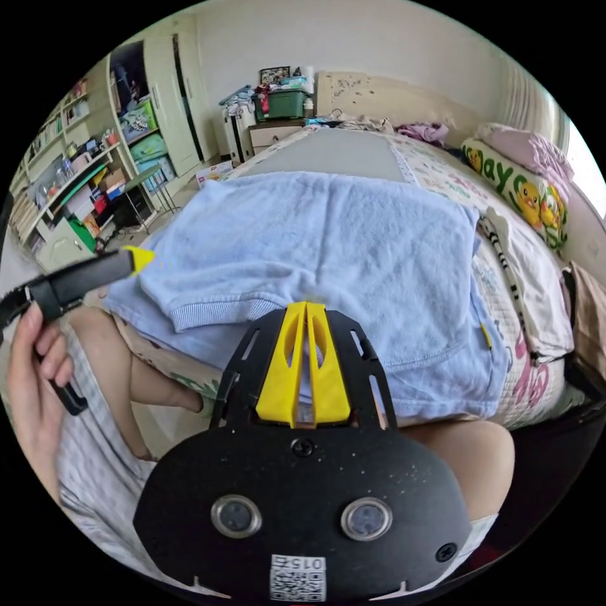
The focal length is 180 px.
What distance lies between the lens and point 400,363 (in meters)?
0.223

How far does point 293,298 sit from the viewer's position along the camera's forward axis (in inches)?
10.45

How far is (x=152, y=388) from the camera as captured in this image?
38.9 centimetres

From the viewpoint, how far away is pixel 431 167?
2.380 ft

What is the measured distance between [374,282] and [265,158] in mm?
894

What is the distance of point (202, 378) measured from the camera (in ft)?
1.023

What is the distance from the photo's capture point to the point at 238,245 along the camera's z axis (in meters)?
0.324

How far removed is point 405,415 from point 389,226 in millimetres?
337

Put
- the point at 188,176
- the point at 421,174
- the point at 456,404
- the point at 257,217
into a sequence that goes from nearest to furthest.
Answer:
the point at 456,404, the point at 257,217, the point at 421,174, the point at 188,176

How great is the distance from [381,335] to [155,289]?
391 millimetres

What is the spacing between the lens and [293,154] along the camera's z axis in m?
0.724

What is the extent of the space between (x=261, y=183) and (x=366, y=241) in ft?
1.021

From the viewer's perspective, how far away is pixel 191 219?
344 millimetres

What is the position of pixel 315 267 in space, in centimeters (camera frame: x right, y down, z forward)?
(2.1, -6.0, 30.3)

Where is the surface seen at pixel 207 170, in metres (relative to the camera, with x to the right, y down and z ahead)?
(-1.196, -1.666, 1.759)

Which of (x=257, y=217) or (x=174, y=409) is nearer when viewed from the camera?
(x=257, y=217)

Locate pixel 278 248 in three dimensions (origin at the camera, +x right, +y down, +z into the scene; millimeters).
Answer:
(-44, -99, 323)

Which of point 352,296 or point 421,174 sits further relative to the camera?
point 421,174

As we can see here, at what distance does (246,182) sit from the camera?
0.429 meters

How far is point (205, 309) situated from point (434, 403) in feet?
1.268

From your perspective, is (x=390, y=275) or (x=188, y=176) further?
(x=188, y=176)

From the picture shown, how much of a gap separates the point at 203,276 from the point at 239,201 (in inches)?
8.35

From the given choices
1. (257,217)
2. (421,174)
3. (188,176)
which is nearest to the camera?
(257,217)
